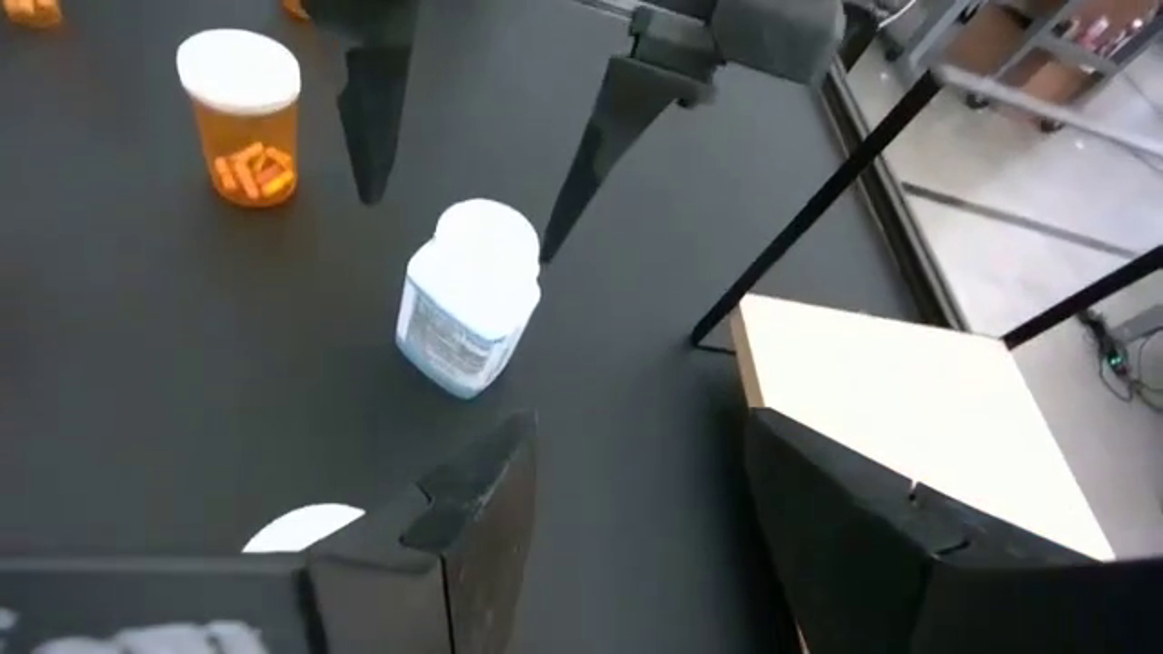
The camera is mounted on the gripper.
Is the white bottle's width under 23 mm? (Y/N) N
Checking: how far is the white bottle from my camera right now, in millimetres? 223 mm
